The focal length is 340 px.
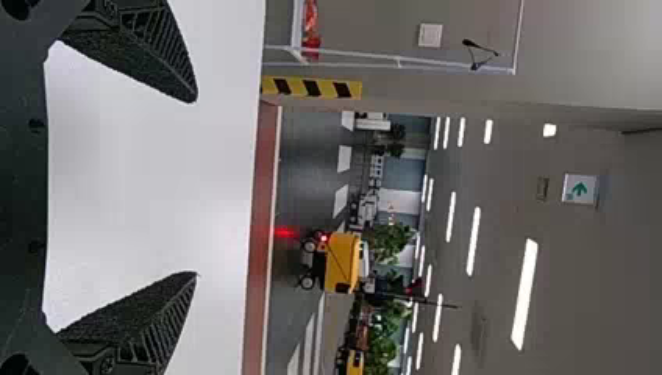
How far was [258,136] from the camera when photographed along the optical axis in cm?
275.7

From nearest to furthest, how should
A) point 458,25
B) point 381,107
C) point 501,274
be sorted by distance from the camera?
1. point 458,25
2. point 381,107
3. point 501,274

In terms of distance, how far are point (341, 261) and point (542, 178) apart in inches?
99.49

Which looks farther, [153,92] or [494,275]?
[494,275]

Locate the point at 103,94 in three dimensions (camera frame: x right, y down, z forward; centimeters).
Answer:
(-16.6, -6.7, 24.5)

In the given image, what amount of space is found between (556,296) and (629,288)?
3.156 feet

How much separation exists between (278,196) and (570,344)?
9.584 ft

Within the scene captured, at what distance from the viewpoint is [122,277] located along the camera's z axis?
11.05 inches

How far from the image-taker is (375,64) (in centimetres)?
184.3

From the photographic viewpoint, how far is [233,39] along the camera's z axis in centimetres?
41.8

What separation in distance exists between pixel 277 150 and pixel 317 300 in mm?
3556

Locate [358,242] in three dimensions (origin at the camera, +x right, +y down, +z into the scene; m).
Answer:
(0.359, 0.754, 4.494)

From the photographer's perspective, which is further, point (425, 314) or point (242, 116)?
point (425, 314)

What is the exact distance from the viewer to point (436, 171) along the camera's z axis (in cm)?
1155.6

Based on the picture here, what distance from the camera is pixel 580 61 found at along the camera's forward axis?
5.821 ft

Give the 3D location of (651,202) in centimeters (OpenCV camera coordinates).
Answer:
(205.6, 10.4, 214.8)

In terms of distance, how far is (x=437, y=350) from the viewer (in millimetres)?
8000

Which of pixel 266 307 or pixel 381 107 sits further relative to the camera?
pixel 266 307

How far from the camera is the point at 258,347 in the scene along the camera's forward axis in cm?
327.7

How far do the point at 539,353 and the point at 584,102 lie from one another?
2739mm

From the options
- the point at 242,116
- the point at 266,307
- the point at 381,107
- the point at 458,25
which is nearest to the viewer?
the point at 242,116

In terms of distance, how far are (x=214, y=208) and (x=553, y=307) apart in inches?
147.24

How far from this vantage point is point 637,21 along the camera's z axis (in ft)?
5.65
